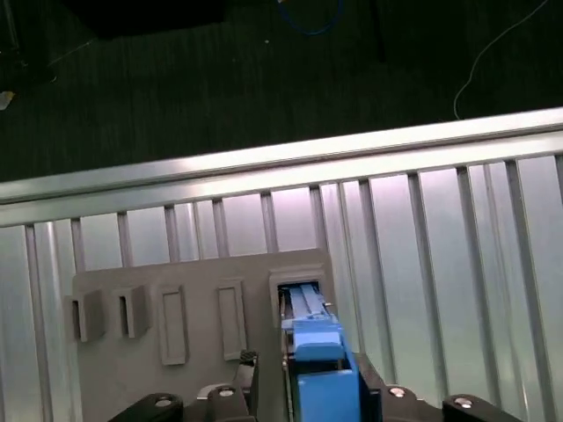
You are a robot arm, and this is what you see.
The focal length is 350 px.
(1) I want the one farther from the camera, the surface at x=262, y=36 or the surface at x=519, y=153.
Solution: the surface at x=262, y=36
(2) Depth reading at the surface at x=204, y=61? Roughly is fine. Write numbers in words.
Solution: one thousand one hundred thirty millimetres
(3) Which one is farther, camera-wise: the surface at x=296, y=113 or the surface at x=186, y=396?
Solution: the surface at x=296, y=113
